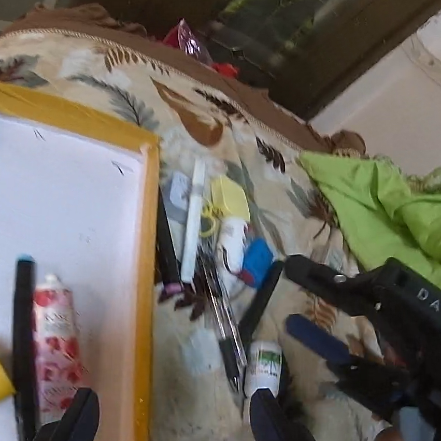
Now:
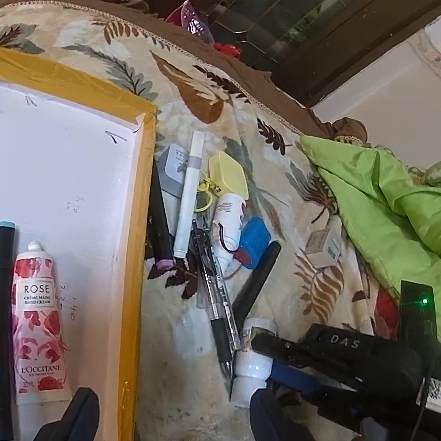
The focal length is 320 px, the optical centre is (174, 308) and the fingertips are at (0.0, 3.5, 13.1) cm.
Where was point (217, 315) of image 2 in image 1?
[224, 335]
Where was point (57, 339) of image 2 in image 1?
[77, 362]
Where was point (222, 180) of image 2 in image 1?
[224, 204]
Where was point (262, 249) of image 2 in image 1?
[265, 268]
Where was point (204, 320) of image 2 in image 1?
[212, 339]
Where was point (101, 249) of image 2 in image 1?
[114, 277]
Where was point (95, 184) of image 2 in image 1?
[104, 215]
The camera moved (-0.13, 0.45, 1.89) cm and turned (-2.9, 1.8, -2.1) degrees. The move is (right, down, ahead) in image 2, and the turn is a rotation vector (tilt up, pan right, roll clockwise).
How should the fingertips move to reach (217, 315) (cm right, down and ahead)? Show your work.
Match in image 1: (224, 335)
Lens distortion: small
With the camera's turn undone = (224, 335) rotated by (2.9, -1.8, 2.1) degrees = (213, 320)
Parallax in y = 320 − 315 = 5 px, too small to triangulate
Depth ≈ 27.5 cm
Right of the camera = (x − centre x) × depth ÷ focal length = (217 − 174) × 27.5 ÷ 320 = 3.7 cm
Down from the camera = (y − centre y) × depth ÷ focal length = (315 − 308) × 27.5 ÷ 320 = 0.6 cm
From the fingertips = (right, down, depth) − fingertips = (3.7, 0.6, 27.5) − (0.0, 3.5, 13.1) = (3.7, -2.9, 14.4) cm
Is that point where the fingertips would close? no
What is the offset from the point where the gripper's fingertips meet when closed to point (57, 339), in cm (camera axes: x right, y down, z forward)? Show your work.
Match in image 1: (77, 362)
Lens distortion: small
With the camera's turn undone = (77, 362) rotated by (2.9, -1.8, 2.1) degrees = (65, 342)
Parallax in x = 65 − 57 = 8 px, too small to triangulate
Depth ≈ 19.2 cm
Right of the camera ≈ -7.4 cm
Down from the camera ≈ 1.9 cm
From the fingertips = (right, down, depth) − fingertips = (-7.4, 1.9, 19.2) − (0.0, 3.5, 13.1) = (-7.4, -1.6, 6.1) cm
Is that point where the fingertips would close? no
